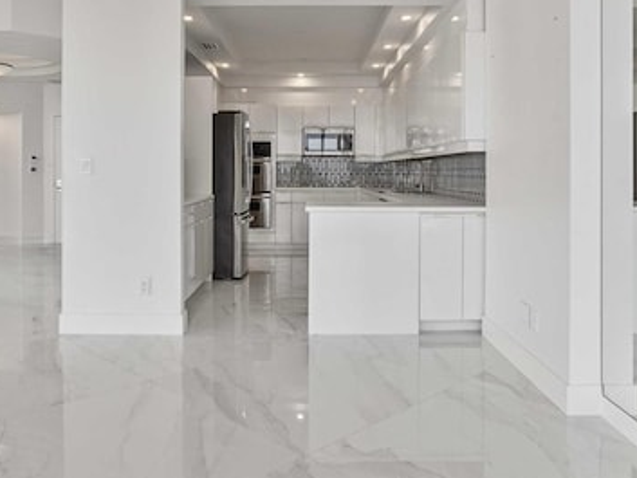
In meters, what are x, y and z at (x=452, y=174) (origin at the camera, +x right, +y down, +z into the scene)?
(1.31, -0.65, 5.91)

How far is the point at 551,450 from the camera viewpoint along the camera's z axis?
8.12ft

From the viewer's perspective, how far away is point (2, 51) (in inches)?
254

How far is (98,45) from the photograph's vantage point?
3.92 meters

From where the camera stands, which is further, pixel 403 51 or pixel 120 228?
pixel 403 51

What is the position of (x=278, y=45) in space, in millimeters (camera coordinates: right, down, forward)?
(-463, -2253, 6807)

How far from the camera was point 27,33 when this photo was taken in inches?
217

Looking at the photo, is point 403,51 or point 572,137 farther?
point 403,51

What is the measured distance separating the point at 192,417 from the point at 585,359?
5.93 feet

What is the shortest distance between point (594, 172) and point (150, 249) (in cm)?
276

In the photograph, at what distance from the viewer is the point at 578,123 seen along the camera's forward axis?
2732 mm

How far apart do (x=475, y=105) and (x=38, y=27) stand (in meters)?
4.18

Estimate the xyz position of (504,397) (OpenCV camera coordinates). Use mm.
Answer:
(909, 768, 3056)

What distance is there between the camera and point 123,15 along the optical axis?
12.8ft

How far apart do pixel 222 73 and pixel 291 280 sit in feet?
11.2

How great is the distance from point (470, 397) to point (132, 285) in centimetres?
231

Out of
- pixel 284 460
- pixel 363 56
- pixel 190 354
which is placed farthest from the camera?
pixel 363 56

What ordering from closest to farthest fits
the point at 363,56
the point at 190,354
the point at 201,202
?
the point at 190,354 → the point at 201,202 → the point at 363,56

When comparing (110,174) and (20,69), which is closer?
(110,174)

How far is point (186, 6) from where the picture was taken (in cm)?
437

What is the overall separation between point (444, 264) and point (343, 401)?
1522mm

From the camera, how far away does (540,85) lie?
9.99 feet

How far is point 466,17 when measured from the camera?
12.9 feet
